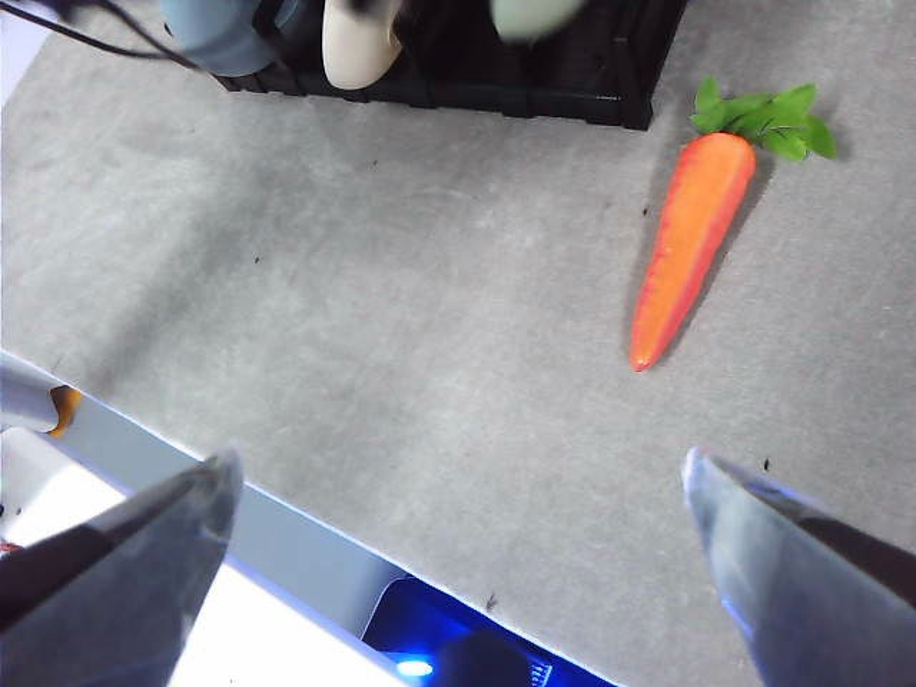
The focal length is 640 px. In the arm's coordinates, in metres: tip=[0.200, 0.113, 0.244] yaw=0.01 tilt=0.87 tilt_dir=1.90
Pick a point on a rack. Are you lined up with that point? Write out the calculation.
Rack: pixel (573, 70)
Going straight down, the gripper lands at: (621, 576)
Error right in the picture ≈ 0.000 m
Error up in the picture ≈ 0.328 m
Picture right, in the arm's axes = (cos(yaw), sin(yaw)) = (cos(0.01), sin(0.01)) = (1.000, 0.010)
Picture up, in the arm's axes = (-sin(yaw), cos(yaw)) = (-0.010, 1.000)
Move = error right × picture right + error up × picture up = 0.000 × (1.000, 0.010) + 0.328 × (-0.010, 1.000) = (-0.003, 0.328) m
Goal = tip + move = (0.200, 0.113) + (-0.003, 0.328) = (0.197, 0.441) m
Distance to move = √((-0.003)² + 0.328²) = 0.328 m
Lined up (within 0.02 m)? 0.328 ≥ 0.02, so no
